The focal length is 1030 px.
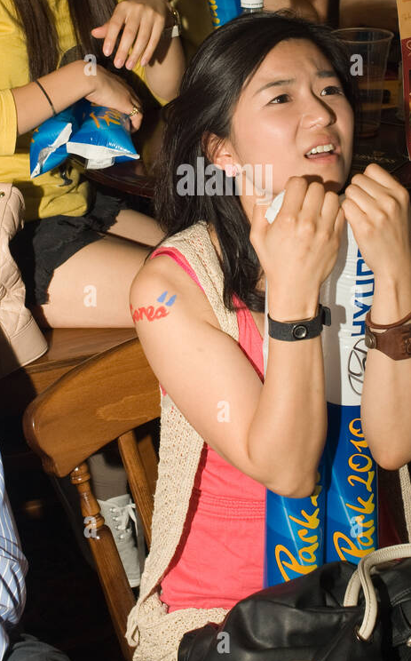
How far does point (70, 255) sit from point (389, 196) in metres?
0.94

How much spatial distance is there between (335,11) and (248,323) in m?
2.00

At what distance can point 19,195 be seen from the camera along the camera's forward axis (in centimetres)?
199

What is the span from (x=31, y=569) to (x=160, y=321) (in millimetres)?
1267

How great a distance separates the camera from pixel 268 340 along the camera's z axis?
1.32 metres

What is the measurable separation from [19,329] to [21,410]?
186mm

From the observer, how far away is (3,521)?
4.72ft

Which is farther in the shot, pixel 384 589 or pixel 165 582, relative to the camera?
pixel 165 582

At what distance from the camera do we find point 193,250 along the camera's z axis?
1.48 meters

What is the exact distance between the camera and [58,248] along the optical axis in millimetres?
2141

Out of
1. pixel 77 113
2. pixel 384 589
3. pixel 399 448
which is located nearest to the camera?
pixel 384 589

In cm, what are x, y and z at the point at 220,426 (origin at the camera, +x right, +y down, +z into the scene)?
(2, 13, 139)

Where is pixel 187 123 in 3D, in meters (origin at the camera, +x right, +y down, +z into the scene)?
(-0.03, -0.31, 1.55)

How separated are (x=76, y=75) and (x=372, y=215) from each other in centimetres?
93

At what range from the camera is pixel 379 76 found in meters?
2.11

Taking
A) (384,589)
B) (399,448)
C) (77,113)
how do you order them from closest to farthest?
(384,589) → (399,448) → (77,113)

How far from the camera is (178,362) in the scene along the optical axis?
1.40 m

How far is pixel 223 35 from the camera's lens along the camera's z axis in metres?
1.54

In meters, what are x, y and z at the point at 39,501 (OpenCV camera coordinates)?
(-0.41, 0.42, 2.64)

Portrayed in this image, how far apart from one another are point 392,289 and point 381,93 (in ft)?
3.00

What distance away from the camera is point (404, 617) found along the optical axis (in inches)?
46.3

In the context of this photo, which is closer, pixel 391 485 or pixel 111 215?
pixel 391 485

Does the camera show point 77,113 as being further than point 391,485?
Yes
